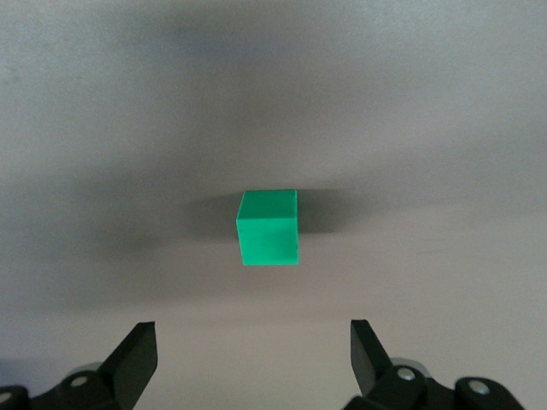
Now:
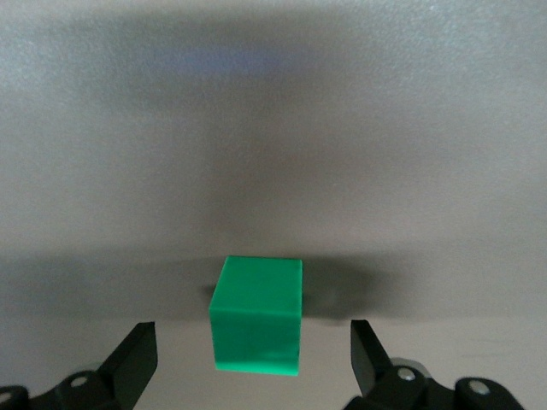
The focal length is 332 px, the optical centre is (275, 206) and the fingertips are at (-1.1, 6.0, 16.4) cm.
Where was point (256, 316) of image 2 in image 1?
[268, 223]
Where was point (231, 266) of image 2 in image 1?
[248, 196]
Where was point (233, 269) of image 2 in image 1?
[249, 197]
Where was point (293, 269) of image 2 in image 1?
[291, 195]
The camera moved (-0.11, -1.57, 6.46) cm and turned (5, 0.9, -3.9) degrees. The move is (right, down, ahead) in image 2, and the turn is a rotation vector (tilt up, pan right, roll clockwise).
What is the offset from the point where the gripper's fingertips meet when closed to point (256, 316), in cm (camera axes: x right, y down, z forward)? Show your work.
In image 1: (268, 223)
Lens distortion: small
Without the rotation = (268, 223) rotated by (-5, -0.9, 3.9) degrees = (261, 252)
Parallax in y = 252 - 316 = -64 px
Pixels from centre = 252 - 206 = 46 px
Depth = (focal length · move down - pixels from centre · move ahead) / parallax = (332 · (-1.57) - 46 · 6.46) / (-64) = (-521.24 - 297.16) / (-64) = -818.4 / (-64) = 12.8 cm
Right of the camera = (x - centre x) · depth / focal length = (256 - 275) · 12.8 / 332 = -0.7 cm
Down from the camera = (y - centre y) · depth / focal length = (316 - 206) · 12.8 / 332 = 4.2 cm
Offset = (right, down, depth) - fingertips = (-0.7, 4.2, 12.8) - (-1.1, 6.0, 16.4) = (0.4, -1.8, -3.6) cm
Between the fingers? no
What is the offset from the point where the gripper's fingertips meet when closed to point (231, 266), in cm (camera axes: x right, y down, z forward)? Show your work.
In image 1: (248, 196)
Lens distortion: small
Without the rotation = (248, 196) rotated by (-5, -0.9, 3.9) degrees = (242, 223)
Parallax in y = 223 - 266 = -43 px
Pixels from centre = 223 - 206 = 17 px
Depth = (focal length · move down - pixels from centre · move ahead) / parallax = (332 · (-1.57) - 17 · 6.46) / (-43) = (-521.24 - 109.82) / (-43) = -631.06 / (-43) = 14.7 cm
Right of the camera = (x - centre x) · depth / focal length = (231 - 275) · 14.7 / 332 = -1.9 cm
Down from the camera = (y - centre y) · depth / focal length = (266 - 206) · 14.7 / 332 = 2.7 cm
Offset = (right, down, depth) - fingertips = (-1.9, 2.7, 14.7) - (-1.1, 6.0, 16.4) = (-0.8, -3.3, -1.7) cm
Between the fingers? no
